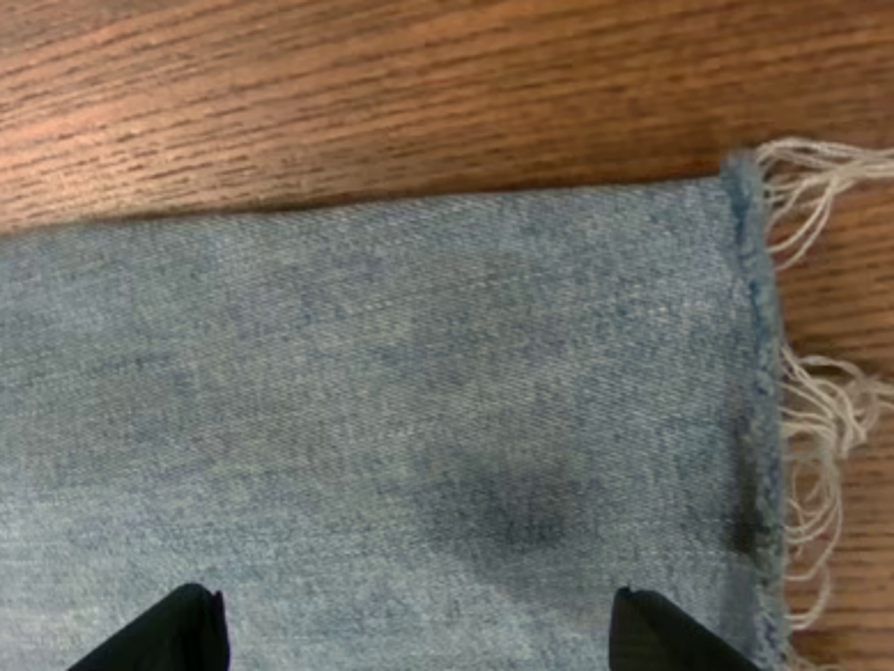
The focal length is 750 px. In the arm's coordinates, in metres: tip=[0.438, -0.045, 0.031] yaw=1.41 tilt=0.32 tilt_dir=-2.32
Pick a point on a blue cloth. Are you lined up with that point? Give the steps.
Blue cloth: pixel (396, 417)
Spot straight below the gripper: (469, 511)
Gap right in the picture: about -0.014 m
Gap up in the picture: about 0.015 m
Picture right, in the arm's axes = (cos(yaw), sin(yaw)) = (cos(1.41), sin(1.41)) = (0.160, 0.987)
Picture up, in the arm's axes = (-sin(yaw), cos(yaw)) = (-0.987, 0.160)
Move = gap right * picture right + gap up * picture up = -0.014 * (0.160, 0.987) + 0.015 * (-0.987, 0.160) = (-0.017, -0.011) m
New position = tip + move = (0.438, -0.045) + (-0.017, -0.011) = (0.421, -0.056) m
Distance to move = sqrt((-0.017)^2 + (-0.011)^2) = 0.02025 m
Lined up (within 0.02 m)? 0.02025 >= 0.02, so no
